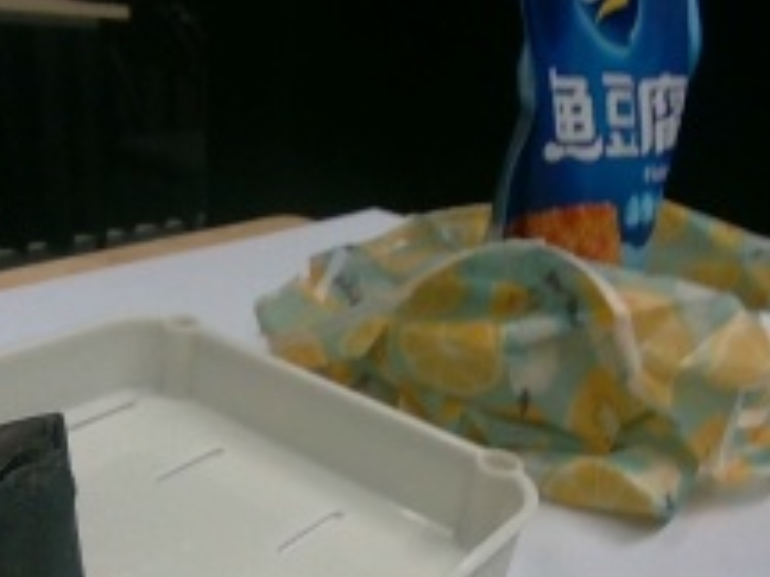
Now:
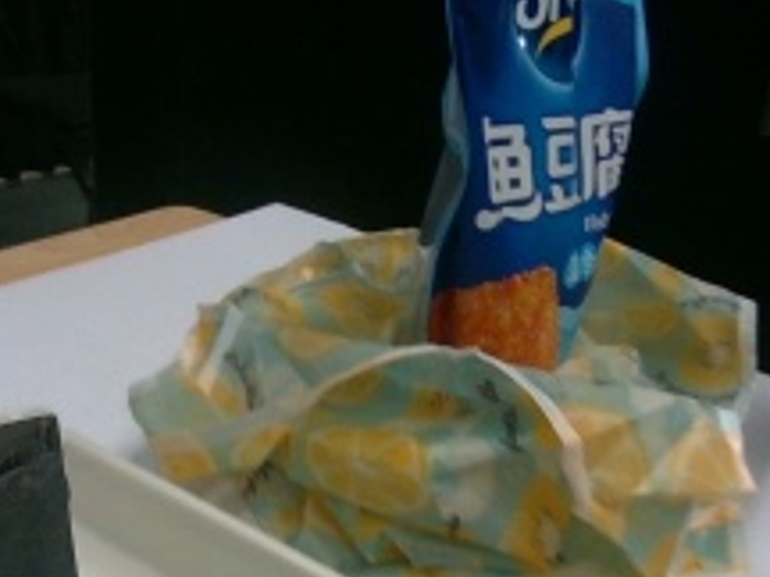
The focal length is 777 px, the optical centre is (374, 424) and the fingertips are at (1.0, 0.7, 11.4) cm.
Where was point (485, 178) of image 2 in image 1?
[551, 120]
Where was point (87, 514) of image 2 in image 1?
[216, 399]
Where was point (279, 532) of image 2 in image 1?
[377, 400]
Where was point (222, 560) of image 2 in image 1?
[329, 424]
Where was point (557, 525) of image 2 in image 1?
[616, 412]
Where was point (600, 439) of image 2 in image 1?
[648, 315]
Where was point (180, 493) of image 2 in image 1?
[295, 369]
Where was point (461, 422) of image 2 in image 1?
[531, 313]
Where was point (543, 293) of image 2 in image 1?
[606, 227]
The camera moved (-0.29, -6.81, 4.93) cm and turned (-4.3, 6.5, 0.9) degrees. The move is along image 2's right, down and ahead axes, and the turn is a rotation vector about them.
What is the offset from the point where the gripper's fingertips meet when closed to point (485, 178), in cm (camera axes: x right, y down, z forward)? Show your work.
In image 1: (551, 120)
Lens distortion: small
With the camera's turn undone = (551, 120) rotated by (4.3, -6.5, -0.9) degrees = (459, 55)
Shift in y = 55 − 178 = -123 px
Pixels from centre = 55 − 424 = -369 px
Depth = (focal length × move down − pixels from centre × move ahead) / shift = (777 × (-6.81) − (-369) × 4.93) / (-123) = (-5291.37 − (-1819.17)) / (-123) = -3472.2 / (-123) = 28.2 cm
Right of the camera = (x − centre x) × depth / focal length = (485 − 374) × 28.2 / 777 = 4.0 cm
Down from the camera = (y − centre y) × depth / focal length = (178 − 424) × 28.2 / 777 = -8.9 cm
From the fingertips = (right, down, depth) − fingertips = (4.0, -8.9, 28.2) − (1.0, 0.7, 11.4) = (3.0, -9.6, 16.8) cm
Would the fingertips close on that exact spot? no
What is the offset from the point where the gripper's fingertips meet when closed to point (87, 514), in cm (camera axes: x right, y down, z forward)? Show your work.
In image 1: (216, 399)
Lens distortion: small
With the camera's turn undone = (216, 399) rotated by (4.3, -6.5, -0.9) degrees = (120, 342)
Shift in y = 342 − 514 = -172 px
Pixels from centre = 342 − 424 = -82 px
Depth = (focal length × move down − pixels from centre × move ahead) / shift = (777 × (-6.81) − (-82) × 4.93) / (-172) = (-5291.37 − (-404.26)) / (-172) = -4887.11 / (-172) = 28.4 cm
Right of the camera = (x − centre x) × depth / focal length = (87 − 374) × 28.4 / 777 = -10.5 cm
Down from the camera = (y − centre y) × depth / focal length = (514 − 424) × 28.4 / 777 = 3.3 cm
From the fingertips = (right, down, depth) − fingertips = (-10.5, 3.3, 28.4) − (1.0, 0.7, 11.4) = (-11.5, 2.6, 17.0) cm
Would the fingertips close on that exact spot? no
